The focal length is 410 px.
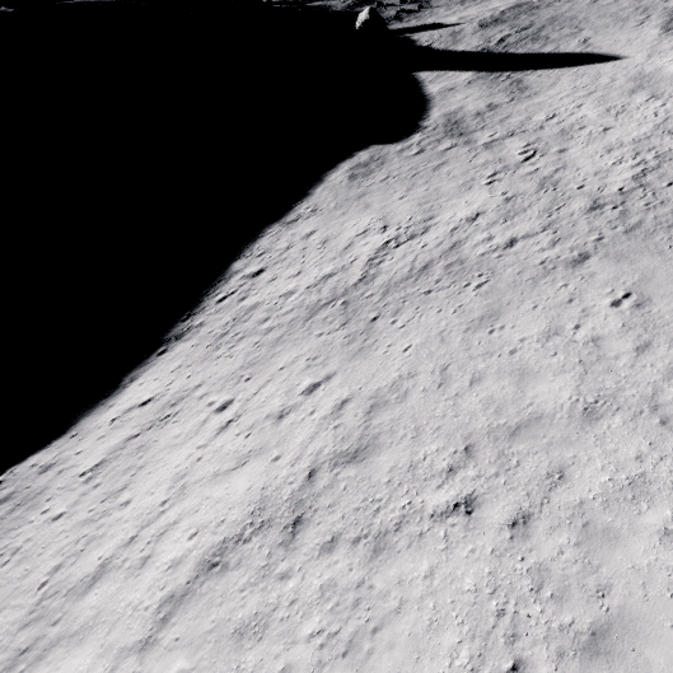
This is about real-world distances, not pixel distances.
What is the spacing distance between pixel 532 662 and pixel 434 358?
7446mm

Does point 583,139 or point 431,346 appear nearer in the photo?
point 431,346

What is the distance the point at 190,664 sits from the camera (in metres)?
8.71

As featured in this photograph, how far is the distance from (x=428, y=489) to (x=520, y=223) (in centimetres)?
1235

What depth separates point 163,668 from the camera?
8836 mm

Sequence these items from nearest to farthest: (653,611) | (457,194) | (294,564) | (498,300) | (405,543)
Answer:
(653,611) → (405,543) → (294,564) → (498,300) → (457,194)

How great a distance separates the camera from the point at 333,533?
9.71 meters

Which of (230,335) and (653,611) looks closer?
(653,611)

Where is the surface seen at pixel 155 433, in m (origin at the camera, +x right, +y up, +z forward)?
(-6.56, -3.48, 14.99)

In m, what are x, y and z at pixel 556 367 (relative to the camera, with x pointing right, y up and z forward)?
(5.87, -0.79, 10.88)

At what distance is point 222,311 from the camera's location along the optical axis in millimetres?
19769

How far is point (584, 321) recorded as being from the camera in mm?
11724

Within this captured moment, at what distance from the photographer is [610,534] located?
7709 mm

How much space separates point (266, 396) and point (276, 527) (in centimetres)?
485

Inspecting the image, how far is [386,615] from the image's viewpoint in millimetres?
8081

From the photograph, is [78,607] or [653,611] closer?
[653,611]

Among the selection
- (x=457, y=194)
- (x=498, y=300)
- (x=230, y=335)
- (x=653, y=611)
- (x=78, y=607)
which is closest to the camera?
(x=653, y=611)

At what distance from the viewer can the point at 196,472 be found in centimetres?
1280

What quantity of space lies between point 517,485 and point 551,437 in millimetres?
1487

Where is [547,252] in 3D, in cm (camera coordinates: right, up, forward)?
(771, 309, 1471)

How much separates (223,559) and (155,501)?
3495 millimetres

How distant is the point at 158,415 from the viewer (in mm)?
15713

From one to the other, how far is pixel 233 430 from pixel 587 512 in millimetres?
9979
